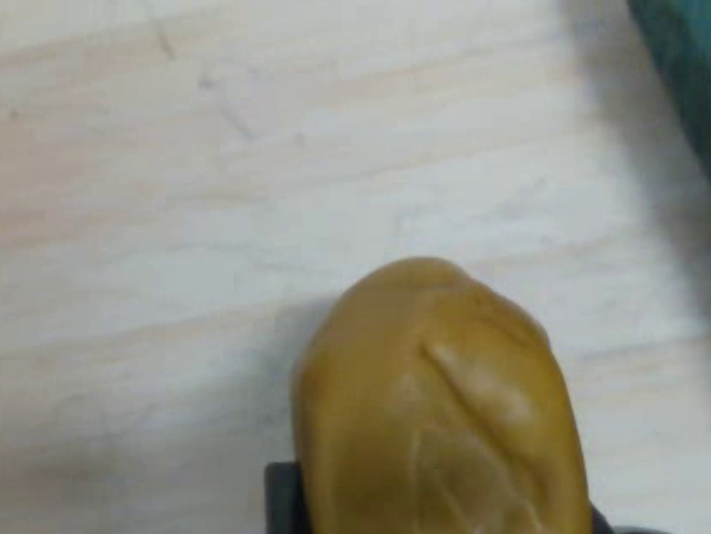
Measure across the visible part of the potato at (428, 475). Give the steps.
Physical size ~ 4.2 cm
Opposite edges: (304, 496), (580, 450)
Size in the image = sqrt((580 - 304)**2 + (496 - 450)**2) = 280 px
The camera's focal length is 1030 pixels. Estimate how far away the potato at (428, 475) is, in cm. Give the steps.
Distance from the camera = focal length * physical size / size in the image = 1030 * 4.2 / 280 = 15.4 cm
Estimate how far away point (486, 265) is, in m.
0.235
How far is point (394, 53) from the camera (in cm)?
24.4
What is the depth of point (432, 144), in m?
0.240
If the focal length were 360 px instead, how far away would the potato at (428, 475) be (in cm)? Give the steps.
Distance from the camera = focal length * physical size / size in the image = 360 * 4.2 / 280 = 5.4 cm
